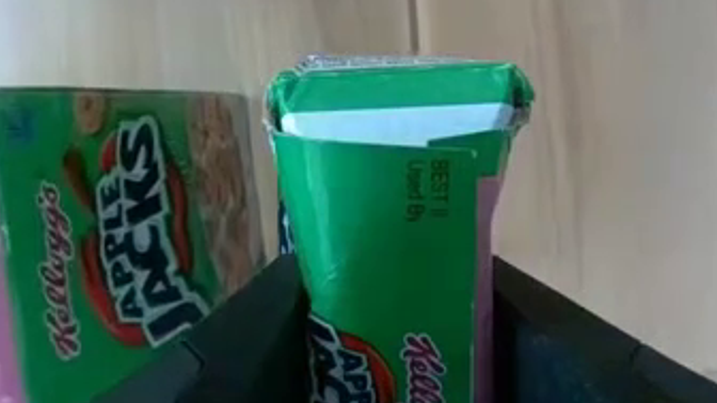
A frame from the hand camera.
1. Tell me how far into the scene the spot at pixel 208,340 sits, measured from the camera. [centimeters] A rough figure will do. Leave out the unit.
7
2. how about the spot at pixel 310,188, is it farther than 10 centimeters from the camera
no
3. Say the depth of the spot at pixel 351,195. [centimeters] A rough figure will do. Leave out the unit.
8
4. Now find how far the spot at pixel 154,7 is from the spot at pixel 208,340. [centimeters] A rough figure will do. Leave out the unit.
19
